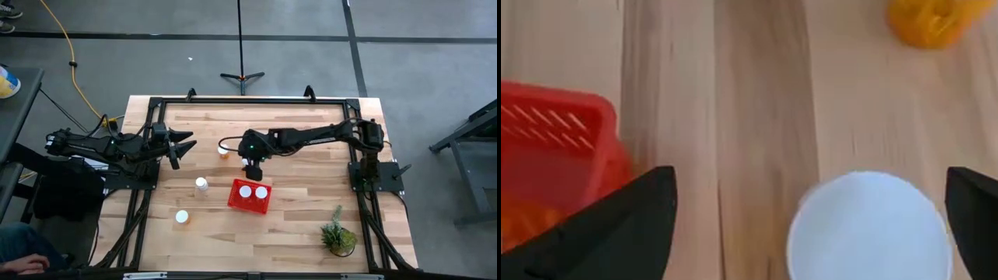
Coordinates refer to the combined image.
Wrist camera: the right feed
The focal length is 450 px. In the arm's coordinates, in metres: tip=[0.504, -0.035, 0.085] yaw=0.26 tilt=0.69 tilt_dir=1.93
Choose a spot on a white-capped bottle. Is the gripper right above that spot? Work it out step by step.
White-capped bottle: pixel (868, 255)
Where the gripper would land: (818, 193)
Error right in the image: about 0.013 m
Error up in the image: about -0.017 m
Image right, in the arm's axes = (cos(yaw), sin(yaw)) = (cos(0.26), sin(0.26)) = (0.966, 0.257)
Image up, in the arm's axes = (-sin(yaw), cos(yaw)) = (-0.257, 0.966)
Move = error right * image right + error up * image up = 0.013 * (0.966, 0.257) + (-0.017) * (-0.257, 0.966) = (0.017, -0.013) m
Target = tip + move = (0.504, -0.035) + (0.017, -0.013) = (0.521, -0.048) m
Length of the move = sqrt(0.017^2 + (-0.013)^2) = 0.021 m
Lined up (within 0.02 m)? 0.021 >= 0.02, so no
